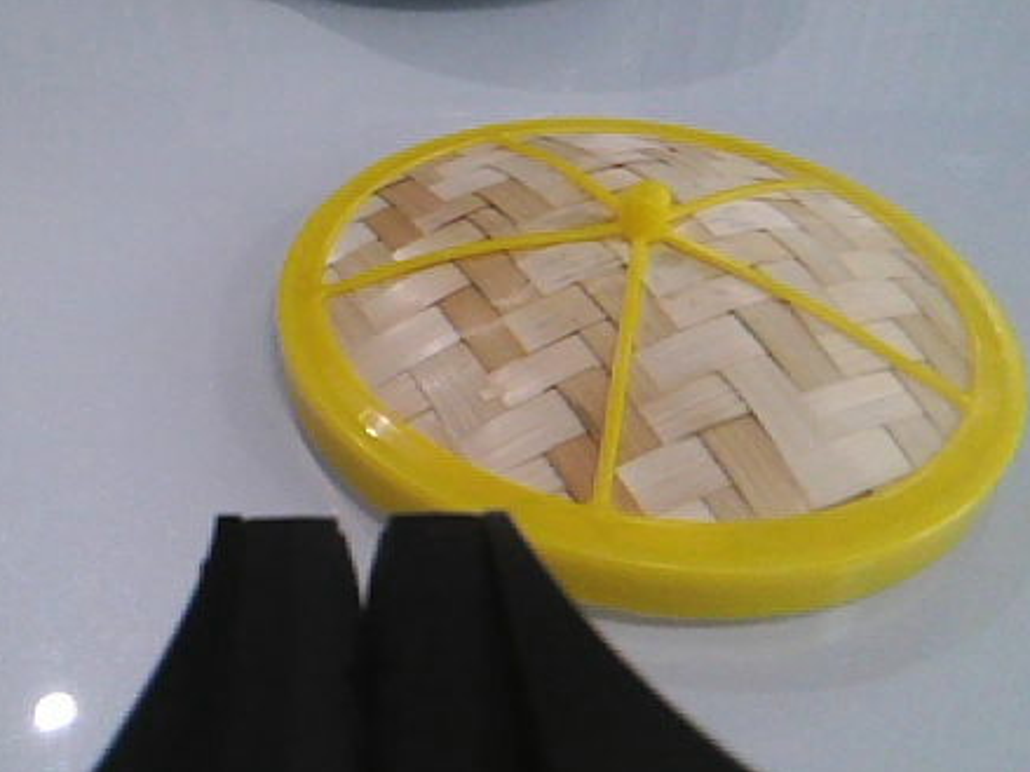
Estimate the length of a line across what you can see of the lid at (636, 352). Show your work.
Physical size ≈ 21.1 cm
Edge pixels: (321, 208), (973, 508)
Apparent size = √((973 − 321)² + (508 − 208)²) = 718 px
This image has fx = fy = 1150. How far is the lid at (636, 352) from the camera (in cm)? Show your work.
Depth = focal length × physical size / apparent size = 1150 × 21.1 / 718 = 33.8 cm
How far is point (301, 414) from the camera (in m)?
0.335
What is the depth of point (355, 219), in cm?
38.7
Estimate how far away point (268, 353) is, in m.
0.365
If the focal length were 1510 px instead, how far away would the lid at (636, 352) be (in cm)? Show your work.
Depth = focal length × physical size / apparent size = 1510 × 21.1 / 718 = 44.4 cm
